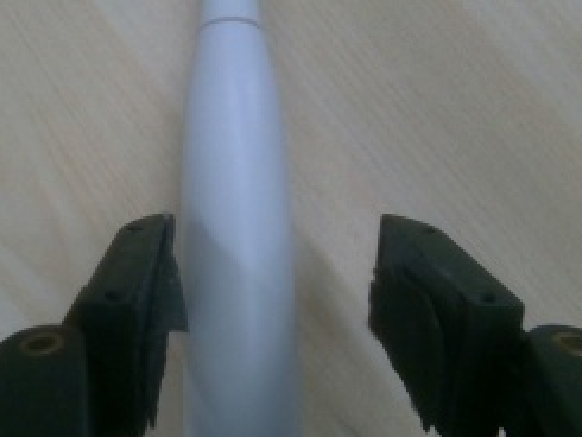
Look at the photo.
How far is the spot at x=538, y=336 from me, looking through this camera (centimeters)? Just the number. 7.2
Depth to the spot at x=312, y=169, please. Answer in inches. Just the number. 5.4
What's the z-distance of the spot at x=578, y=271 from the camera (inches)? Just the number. 5.7
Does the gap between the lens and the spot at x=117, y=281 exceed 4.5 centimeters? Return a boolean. True
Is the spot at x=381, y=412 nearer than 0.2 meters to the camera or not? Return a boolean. True
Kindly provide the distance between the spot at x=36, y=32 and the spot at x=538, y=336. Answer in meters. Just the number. 0.133
